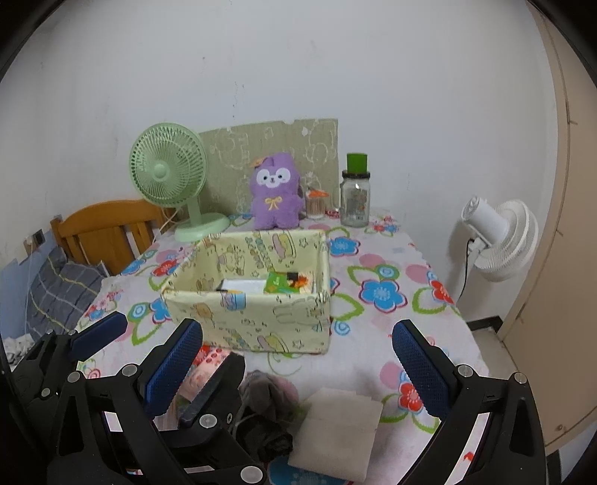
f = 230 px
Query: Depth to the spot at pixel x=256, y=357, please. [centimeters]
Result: around 26.4 centimeters
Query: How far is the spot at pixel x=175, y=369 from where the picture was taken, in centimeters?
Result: around 7.8 centimeters
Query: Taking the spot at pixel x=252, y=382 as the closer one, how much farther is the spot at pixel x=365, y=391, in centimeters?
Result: around 3.1 centimeters
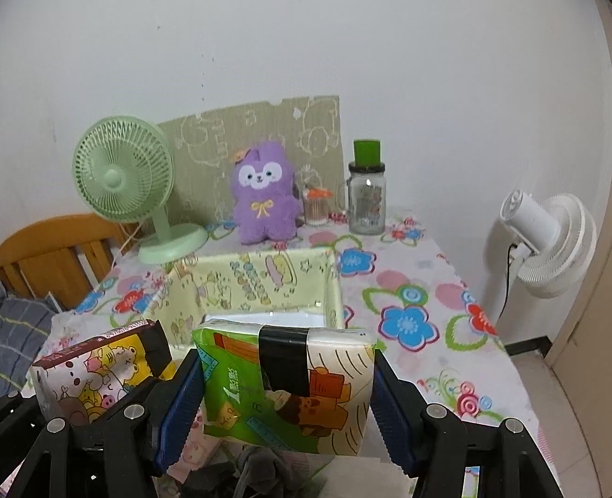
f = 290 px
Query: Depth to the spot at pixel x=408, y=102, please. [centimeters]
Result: around 57.0 centimeters
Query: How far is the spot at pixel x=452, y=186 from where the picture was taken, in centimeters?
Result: around 66.1 centimeters
